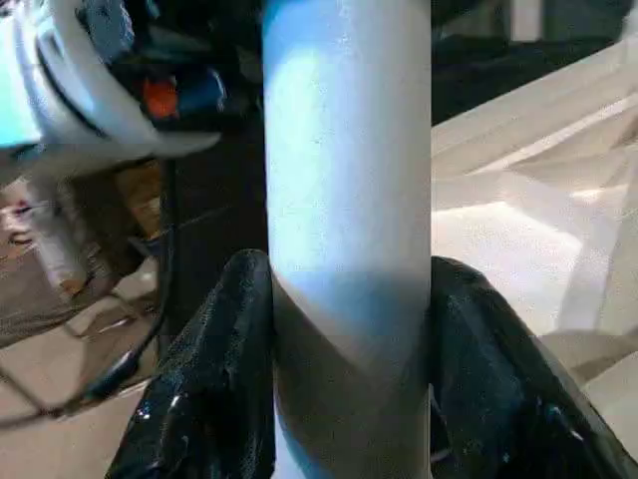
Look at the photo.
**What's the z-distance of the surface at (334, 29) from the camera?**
8.3 cm

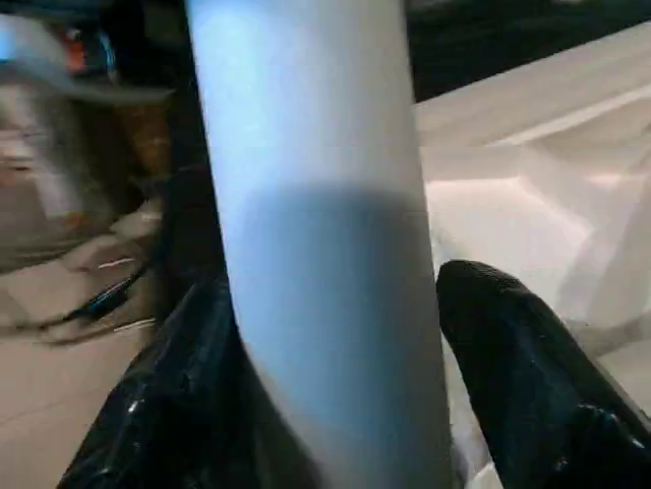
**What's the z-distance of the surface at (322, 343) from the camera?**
6.8 cm

